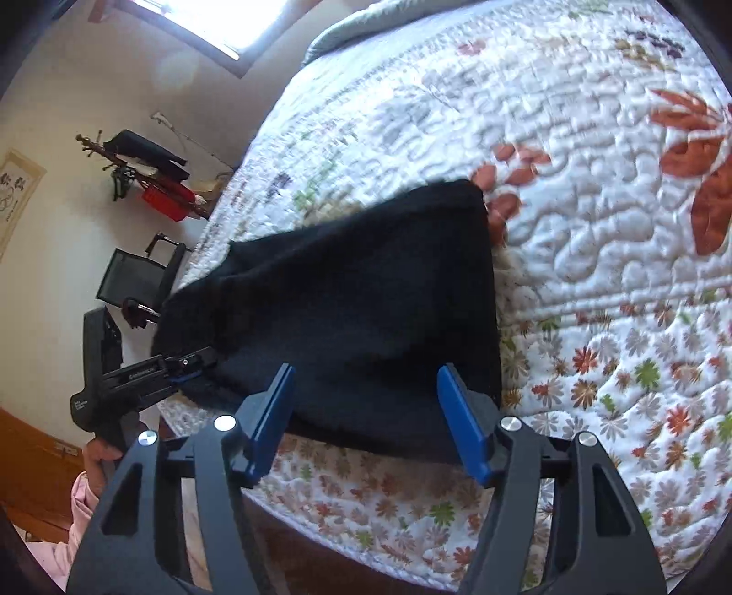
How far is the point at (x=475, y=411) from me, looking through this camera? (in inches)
3.1 in from the camera.
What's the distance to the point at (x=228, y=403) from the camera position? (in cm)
23.0 cm from the camera.
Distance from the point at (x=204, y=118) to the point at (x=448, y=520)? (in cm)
Somewhere around 273.9 cm.
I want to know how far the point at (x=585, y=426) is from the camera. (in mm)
Roughly 73 mm.
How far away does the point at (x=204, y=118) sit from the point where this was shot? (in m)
Maybe 1.727 m.
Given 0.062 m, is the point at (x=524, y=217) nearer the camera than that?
No
